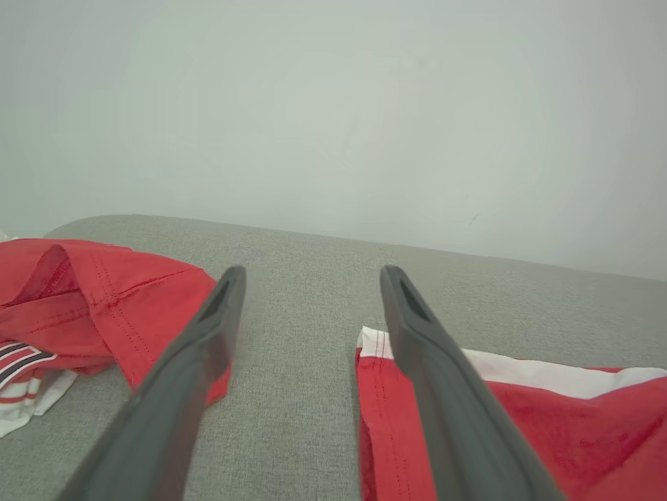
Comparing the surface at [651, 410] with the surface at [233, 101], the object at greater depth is the surface at [233, 101].
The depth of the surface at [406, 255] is 44 centimetres.
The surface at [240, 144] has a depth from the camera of 55 centimetres.
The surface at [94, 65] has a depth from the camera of 48 centimetres.
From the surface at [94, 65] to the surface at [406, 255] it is 54 centimetres.
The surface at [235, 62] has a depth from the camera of 50 centimetres.
